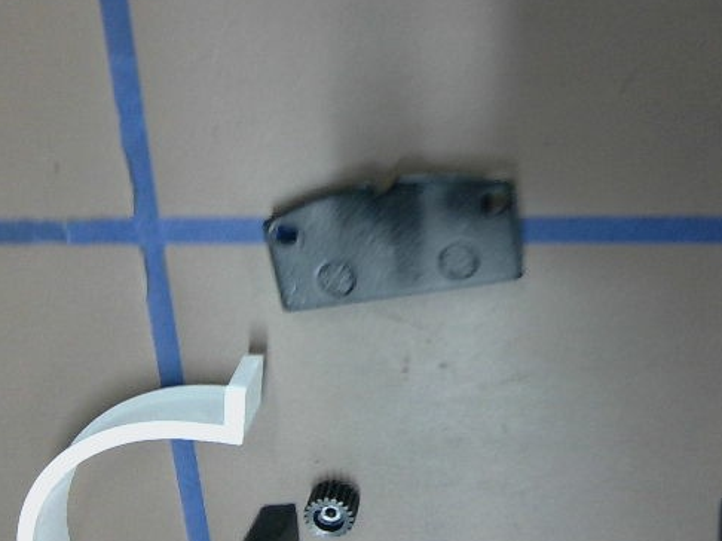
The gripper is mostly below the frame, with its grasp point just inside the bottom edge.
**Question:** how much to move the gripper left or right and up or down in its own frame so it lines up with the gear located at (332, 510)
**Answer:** 64mm left / 59mm down.

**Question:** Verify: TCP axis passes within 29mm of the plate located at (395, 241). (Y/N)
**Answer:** N.

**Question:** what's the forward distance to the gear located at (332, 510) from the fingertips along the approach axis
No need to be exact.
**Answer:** ~124mm.

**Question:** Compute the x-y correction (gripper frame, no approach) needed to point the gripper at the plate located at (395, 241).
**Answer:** 33mm left / 57mm up.

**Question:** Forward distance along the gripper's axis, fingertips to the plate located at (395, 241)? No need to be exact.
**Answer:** ~88mm.

